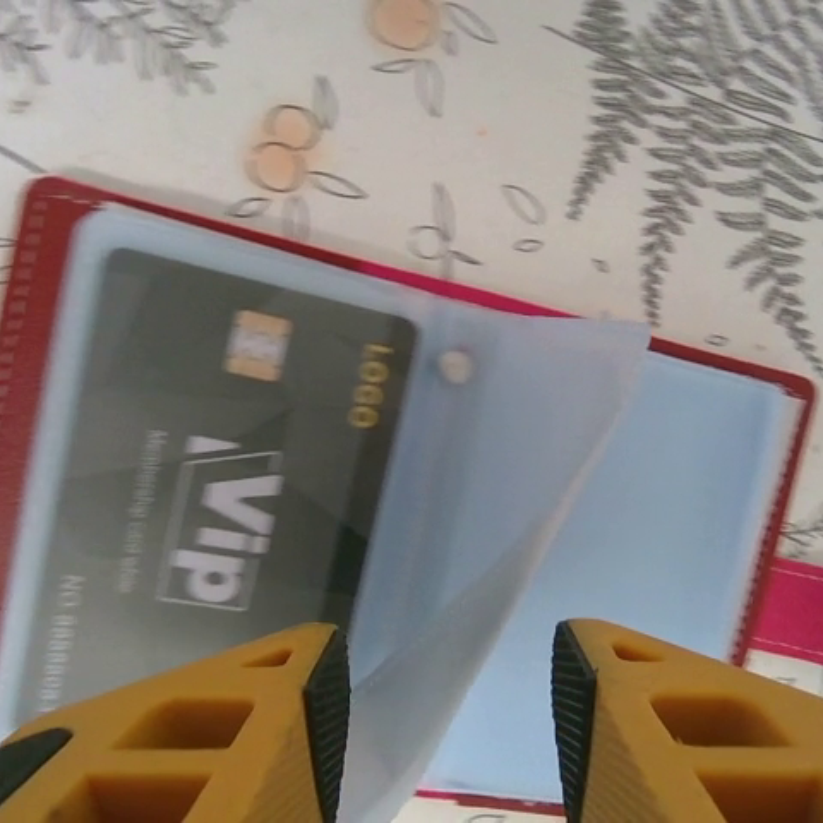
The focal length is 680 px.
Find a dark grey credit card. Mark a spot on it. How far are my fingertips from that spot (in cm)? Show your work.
Where the fingertips would meet: at (451, 656), depth: about 9.4 cm
Dark grey credit card: at (237, 410), depth: about 11.8 cm
Forward = object depth - fingertip depth = 11.8 - 9.4 = 2.4 cm
Right of the fingertips: about -3.7 cm
Down from the fingertips: about -3.4 cm
Distance = sqrt(forward^2 + right^2 + down^2) = sqrt(2.4^2 + (-3.7)^2 + (-3.4)^2) = 5.6 cm
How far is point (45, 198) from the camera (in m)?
0.12
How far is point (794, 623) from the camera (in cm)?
15.1
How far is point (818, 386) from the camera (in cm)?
15.2
